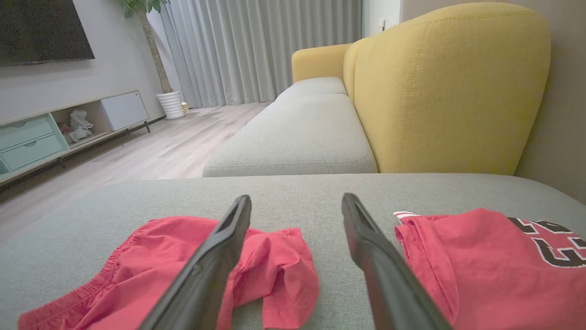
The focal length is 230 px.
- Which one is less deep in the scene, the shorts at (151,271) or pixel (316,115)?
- the shorts at (151,271)
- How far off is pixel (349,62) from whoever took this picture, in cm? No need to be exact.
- Around 170 centimeters.
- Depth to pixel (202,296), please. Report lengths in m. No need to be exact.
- That's 0.07 meters.
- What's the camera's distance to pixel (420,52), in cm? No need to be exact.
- Estimated at 47 centimeters.
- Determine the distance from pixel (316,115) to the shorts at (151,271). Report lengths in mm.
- That's roughly 895 millimeters.
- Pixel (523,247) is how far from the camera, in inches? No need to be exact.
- Maybe 9 inches.
